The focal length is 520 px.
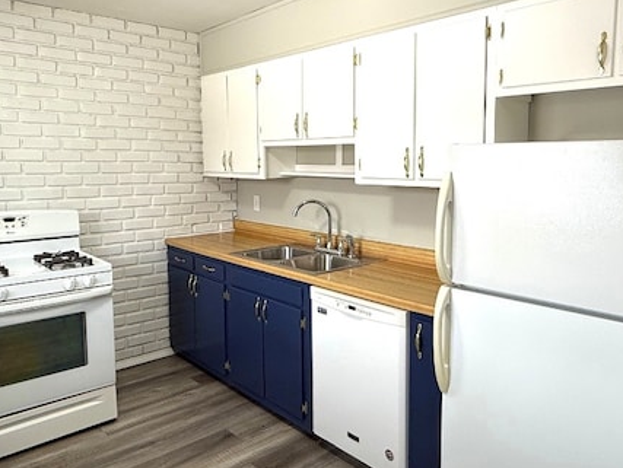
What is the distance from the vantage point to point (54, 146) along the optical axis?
3.41 meters

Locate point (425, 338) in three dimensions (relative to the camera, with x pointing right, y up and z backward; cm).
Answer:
(47, -43, -214)

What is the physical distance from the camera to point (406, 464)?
7.53 feet

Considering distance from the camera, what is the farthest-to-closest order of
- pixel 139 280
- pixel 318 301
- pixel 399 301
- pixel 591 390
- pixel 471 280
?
pixel 139 280, pixel 318 301, pixel 399 301, pixel 471 280, pixel 591 390

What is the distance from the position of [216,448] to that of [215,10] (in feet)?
8.93

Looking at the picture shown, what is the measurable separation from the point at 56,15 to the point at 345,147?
2075mm

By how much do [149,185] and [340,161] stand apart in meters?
1.52

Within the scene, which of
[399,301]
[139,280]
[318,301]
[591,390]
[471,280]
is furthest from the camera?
[139,280]

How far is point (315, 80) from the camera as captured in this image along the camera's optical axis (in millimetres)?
2922

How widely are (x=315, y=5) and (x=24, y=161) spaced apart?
6.82ft

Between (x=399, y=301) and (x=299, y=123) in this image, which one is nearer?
(x=399, y=301)

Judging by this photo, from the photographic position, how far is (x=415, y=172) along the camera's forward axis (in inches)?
96.9

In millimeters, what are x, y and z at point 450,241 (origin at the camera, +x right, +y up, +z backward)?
(503, -24, -1864)

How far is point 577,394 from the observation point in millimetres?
1579

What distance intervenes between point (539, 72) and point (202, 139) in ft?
8.97

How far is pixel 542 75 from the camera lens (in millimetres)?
1962

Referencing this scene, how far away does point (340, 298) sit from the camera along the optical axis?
2.48 meters

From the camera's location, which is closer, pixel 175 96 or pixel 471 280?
pixel 471 280

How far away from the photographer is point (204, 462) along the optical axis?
2.70 metres

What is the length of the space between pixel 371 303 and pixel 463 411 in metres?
0.61

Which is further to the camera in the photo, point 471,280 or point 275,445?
point 275,445

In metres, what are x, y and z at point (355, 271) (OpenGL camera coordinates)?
(0.23, -0.20, -2.74)

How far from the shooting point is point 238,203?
14.1 ft
